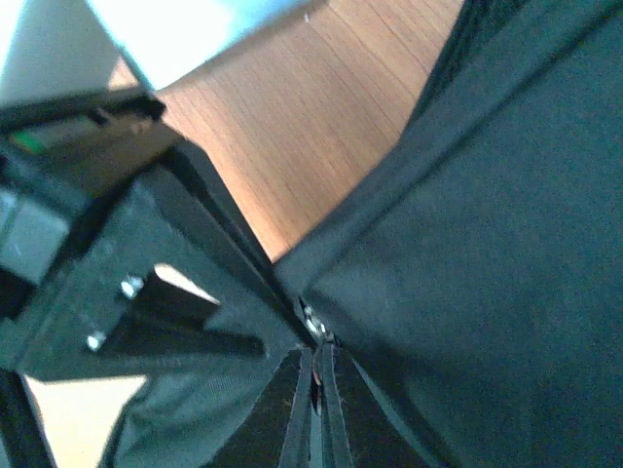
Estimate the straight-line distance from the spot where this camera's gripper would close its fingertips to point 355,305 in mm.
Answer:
34

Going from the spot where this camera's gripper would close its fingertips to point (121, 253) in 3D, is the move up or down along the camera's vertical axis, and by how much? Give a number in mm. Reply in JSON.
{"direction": "up", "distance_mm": 29}

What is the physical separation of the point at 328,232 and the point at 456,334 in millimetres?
51

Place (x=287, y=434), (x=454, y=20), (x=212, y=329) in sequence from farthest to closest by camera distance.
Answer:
(x=454, y=20) > (x=212, y=329) > (x=287, y=434)

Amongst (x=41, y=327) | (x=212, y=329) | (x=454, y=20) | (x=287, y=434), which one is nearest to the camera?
(x=287, y=434)

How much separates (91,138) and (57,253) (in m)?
0.030

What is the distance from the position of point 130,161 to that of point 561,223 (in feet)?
0.379

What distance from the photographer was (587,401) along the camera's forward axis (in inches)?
4.09

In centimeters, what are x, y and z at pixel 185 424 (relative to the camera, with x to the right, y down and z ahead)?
(-5.2, 7.8, 15.4)

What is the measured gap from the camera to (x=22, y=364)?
0.327ft

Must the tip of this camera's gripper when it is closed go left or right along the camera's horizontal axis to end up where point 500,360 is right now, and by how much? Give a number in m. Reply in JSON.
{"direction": "right", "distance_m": 0.054}

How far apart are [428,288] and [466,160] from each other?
43 millimetres

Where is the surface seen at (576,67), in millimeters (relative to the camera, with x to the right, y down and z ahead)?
(84, -52, 119)

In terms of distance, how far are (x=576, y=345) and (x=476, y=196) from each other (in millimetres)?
50

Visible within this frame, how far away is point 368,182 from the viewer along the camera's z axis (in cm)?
13.1

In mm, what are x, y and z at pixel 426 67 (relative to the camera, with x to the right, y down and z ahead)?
(70, -102, 233)

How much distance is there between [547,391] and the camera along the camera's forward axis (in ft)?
0.349

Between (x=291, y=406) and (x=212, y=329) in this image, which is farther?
(x=212, y=329)

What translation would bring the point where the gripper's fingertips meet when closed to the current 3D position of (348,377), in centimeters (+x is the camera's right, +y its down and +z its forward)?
(0.6, -0.6, -2.2)

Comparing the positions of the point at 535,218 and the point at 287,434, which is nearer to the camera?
the point at 287,434

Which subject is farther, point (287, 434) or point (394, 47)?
point (394, 47)

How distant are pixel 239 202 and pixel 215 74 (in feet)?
0.320

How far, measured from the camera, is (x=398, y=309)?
0.392ft

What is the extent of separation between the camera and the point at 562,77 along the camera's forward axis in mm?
120

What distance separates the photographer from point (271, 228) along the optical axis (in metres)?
0.236

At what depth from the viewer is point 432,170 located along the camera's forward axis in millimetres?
125

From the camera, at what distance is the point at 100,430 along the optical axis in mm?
236
